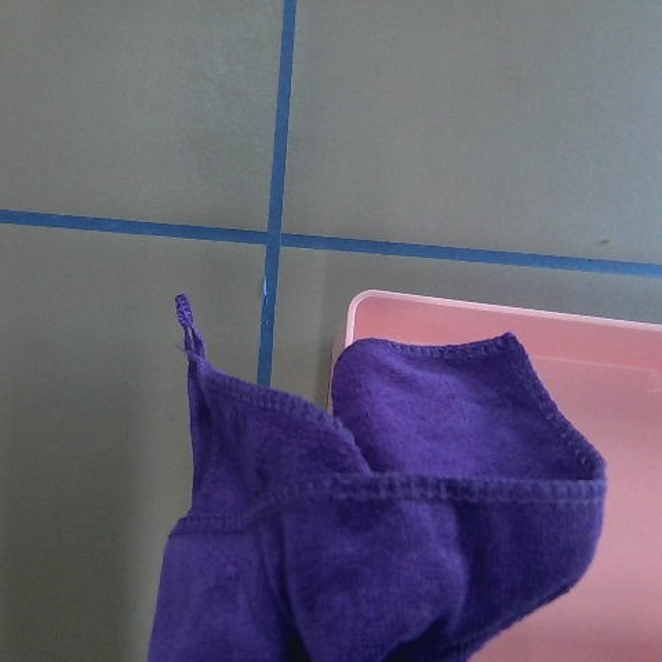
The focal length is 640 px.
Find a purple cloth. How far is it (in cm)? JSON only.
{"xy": [396, 527], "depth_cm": 16.3}
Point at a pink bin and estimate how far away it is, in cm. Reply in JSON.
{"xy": [632, 382], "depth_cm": 48.0}
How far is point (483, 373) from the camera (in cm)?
22.7
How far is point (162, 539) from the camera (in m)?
0.440
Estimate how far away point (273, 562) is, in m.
0.169
